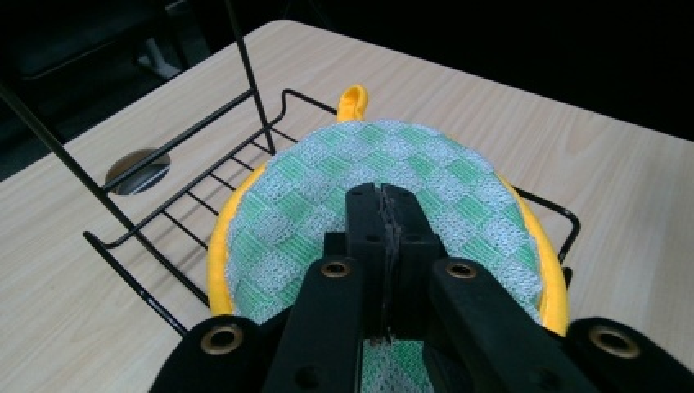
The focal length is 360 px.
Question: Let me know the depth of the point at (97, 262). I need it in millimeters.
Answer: about 224 millimetres

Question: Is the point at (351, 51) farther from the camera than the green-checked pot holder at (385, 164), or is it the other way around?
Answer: the point at (351, 51)

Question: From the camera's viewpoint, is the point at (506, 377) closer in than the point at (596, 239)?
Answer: yes

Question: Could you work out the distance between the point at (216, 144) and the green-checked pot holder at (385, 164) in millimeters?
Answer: about 192 millimetres

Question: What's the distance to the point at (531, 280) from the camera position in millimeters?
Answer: about 100 millimetres

